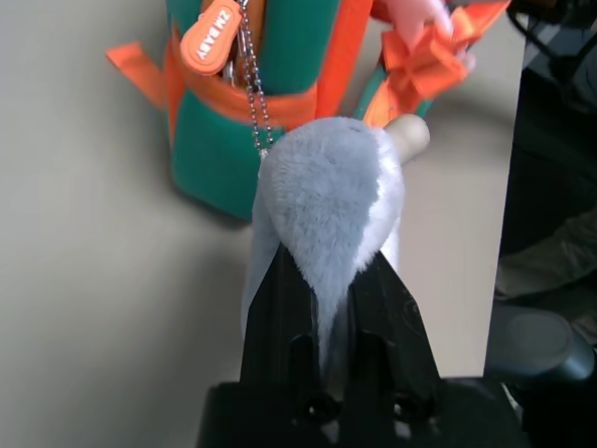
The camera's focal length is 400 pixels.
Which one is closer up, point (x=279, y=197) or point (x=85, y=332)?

point (x=279, y=197)

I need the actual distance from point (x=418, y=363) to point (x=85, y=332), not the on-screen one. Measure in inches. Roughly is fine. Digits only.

7

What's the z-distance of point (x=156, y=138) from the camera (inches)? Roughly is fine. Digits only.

10

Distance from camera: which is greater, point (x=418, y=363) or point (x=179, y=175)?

point (x=179, y=175)

